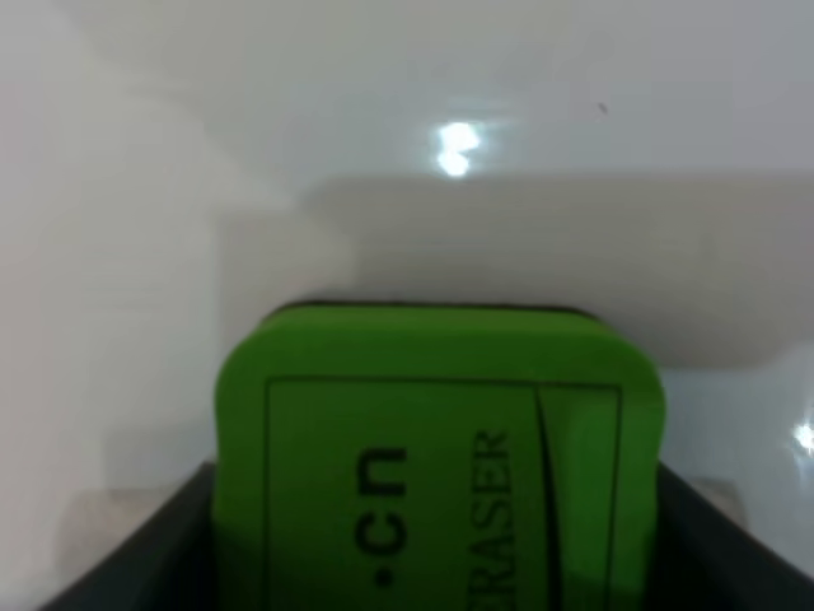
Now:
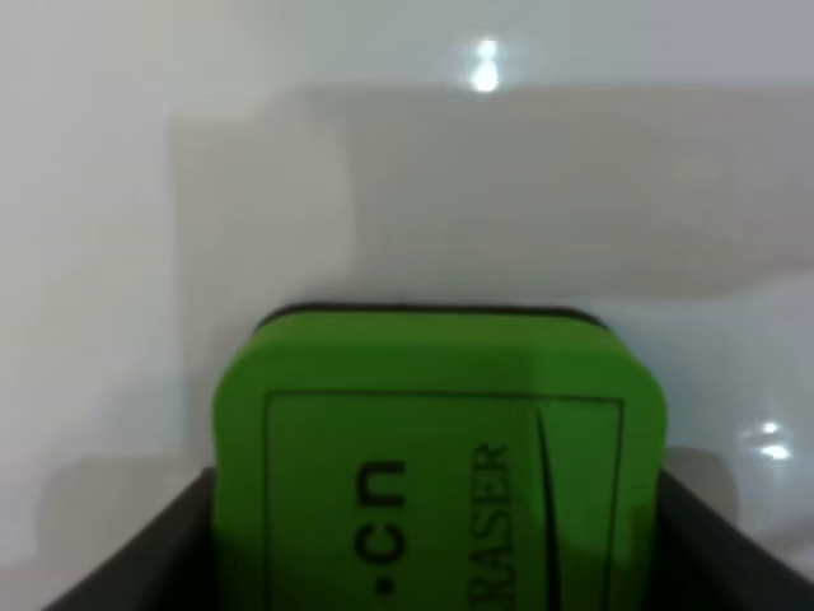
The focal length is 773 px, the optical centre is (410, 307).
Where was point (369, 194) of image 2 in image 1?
out of view
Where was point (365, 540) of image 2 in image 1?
moved
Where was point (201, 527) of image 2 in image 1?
on the gripper
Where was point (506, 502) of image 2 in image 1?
moved
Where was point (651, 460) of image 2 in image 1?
moved
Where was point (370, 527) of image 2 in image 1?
moved
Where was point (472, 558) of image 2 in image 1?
moved
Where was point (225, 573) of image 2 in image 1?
on the gripper
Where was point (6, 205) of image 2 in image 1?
out of view
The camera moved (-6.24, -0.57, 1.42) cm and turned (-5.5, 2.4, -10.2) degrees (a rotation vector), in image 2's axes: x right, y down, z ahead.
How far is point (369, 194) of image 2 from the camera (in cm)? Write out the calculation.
In image 1: out of view, so can't triangulate
Depth: about 10.1 cm
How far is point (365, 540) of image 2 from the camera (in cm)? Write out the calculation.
In image 1: it moved, so can't triangulate
Depth: about 9.6 cm
